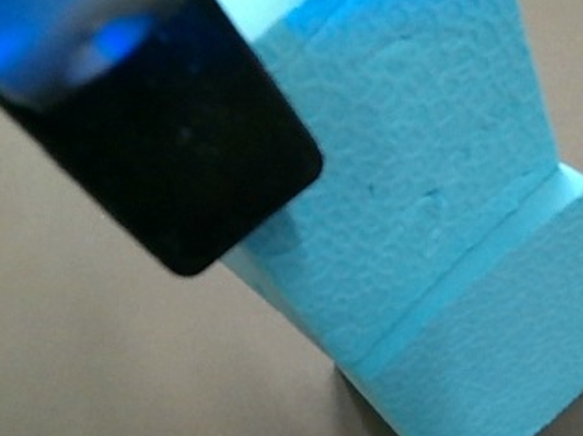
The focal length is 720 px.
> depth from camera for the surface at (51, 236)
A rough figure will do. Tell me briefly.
The surface at (51, 236) sits about 14 in away.
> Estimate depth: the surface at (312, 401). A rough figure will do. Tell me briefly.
The camera is 8 in from the surface at (312, 401).
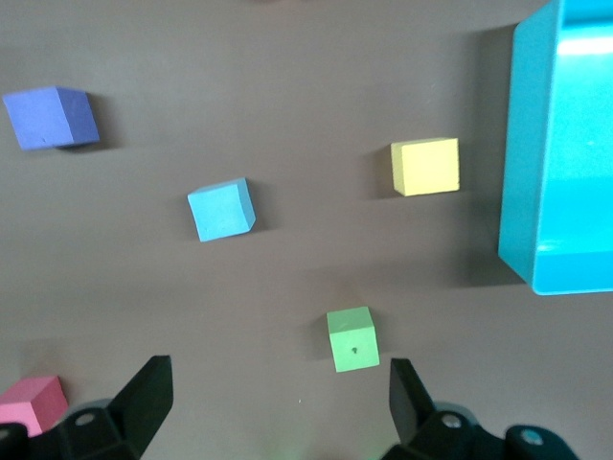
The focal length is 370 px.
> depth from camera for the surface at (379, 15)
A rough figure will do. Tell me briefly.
The surface at (379, 15) sits about 18 in away.
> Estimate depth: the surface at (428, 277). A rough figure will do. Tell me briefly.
The camera is 21 in from the surface at (428, 277).
